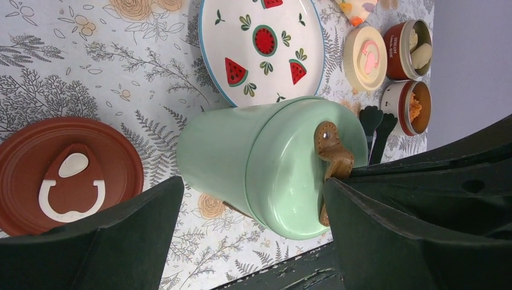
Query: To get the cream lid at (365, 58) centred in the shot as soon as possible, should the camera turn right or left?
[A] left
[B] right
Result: B
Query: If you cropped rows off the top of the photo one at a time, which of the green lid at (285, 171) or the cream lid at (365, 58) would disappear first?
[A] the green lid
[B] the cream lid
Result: B
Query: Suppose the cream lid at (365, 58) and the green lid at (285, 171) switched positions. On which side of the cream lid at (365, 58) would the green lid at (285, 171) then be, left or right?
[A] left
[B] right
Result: B
